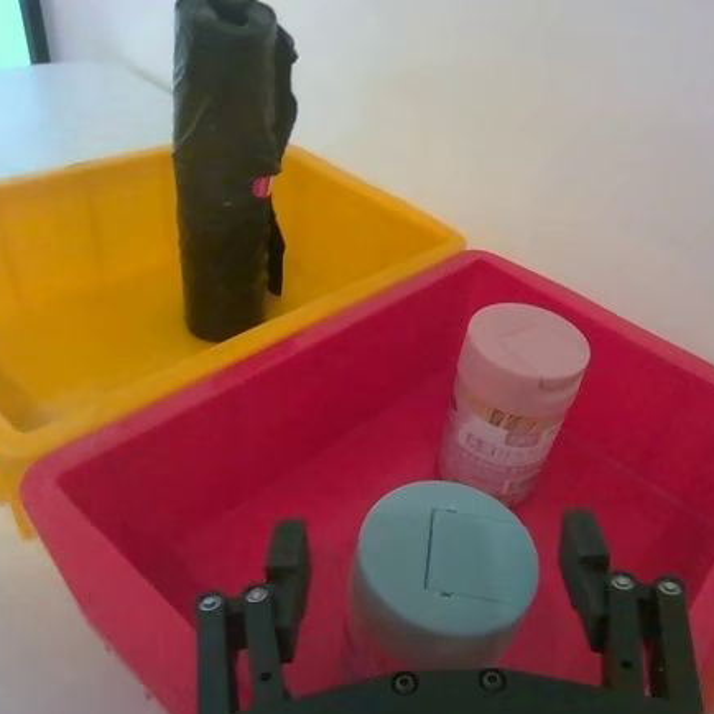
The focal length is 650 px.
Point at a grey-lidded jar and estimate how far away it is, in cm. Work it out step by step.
Pixel: (431, 601)
Edges: (352, 574), (538, 574)
Size in the image = 538 - 352 = 186 px
True size: about 4.8 cm
Depth = focal length * true size / size in the image = 650 * 4.8 / 186 = 16.8 cm
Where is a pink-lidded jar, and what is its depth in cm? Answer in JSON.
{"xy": [517, 403], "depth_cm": 24.4}
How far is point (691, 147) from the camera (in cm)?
32.8
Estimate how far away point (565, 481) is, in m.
0.309
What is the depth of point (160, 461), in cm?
21.7
